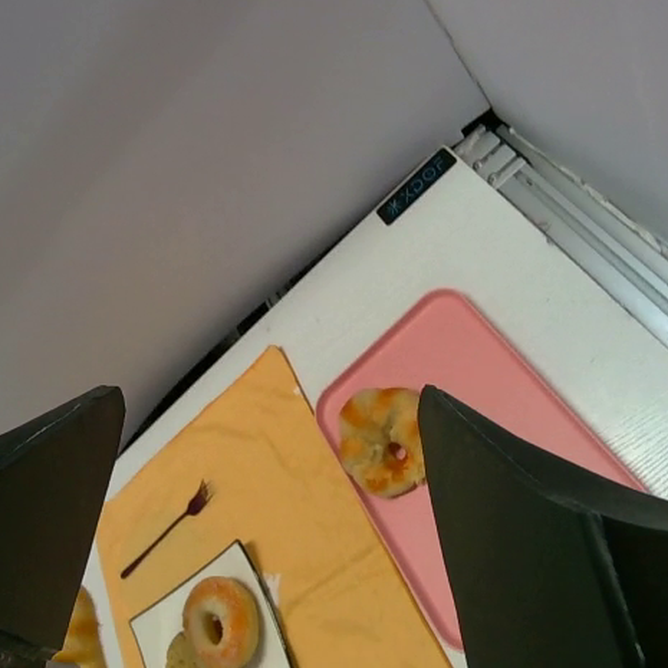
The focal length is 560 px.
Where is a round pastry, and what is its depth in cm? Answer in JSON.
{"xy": [381, 437], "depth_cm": 57.7}
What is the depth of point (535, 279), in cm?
56.3
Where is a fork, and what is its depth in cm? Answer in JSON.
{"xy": [201, 494], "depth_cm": 75.3}
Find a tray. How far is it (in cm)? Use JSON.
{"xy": [444, 346], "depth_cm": 59.9}
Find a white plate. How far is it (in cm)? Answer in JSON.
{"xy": [157, 624], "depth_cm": 71.7}
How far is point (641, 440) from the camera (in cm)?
46.4
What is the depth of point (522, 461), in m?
0.095
